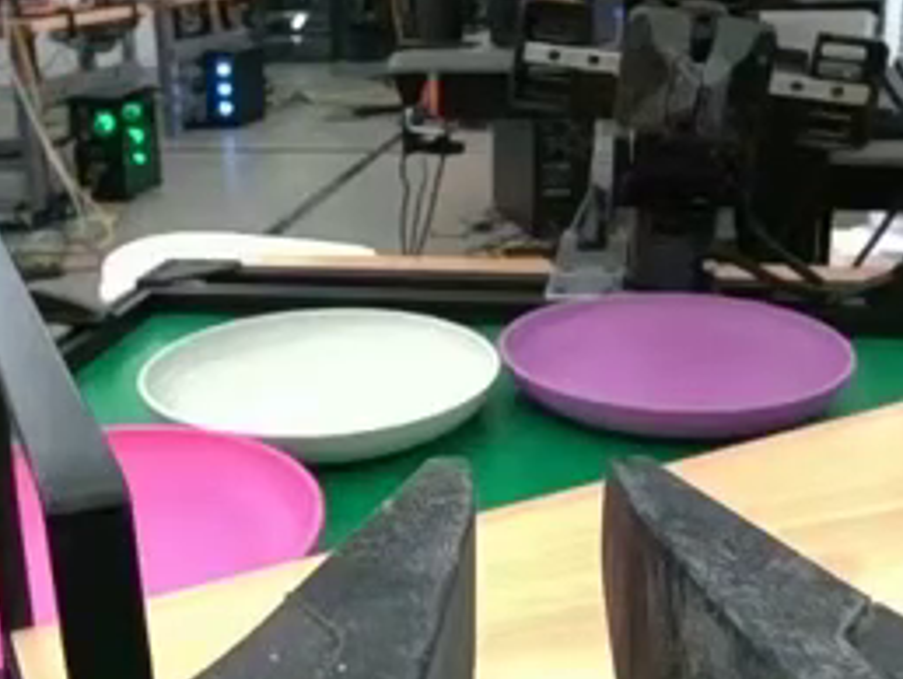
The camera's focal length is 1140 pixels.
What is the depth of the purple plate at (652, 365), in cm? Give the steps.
True span: about 18.8 cm
Opposite edges: (509, 365), (852, 365)
Apparent span = 852 - 509 = 343 px
Depth = focal length * true span / apparent span = 1140 * 18.8 / 343 = 62.5 cm
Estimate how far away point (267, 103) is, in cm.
605.6
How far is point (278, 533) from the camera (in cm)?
47.3
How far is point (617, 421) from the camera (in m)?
0.574
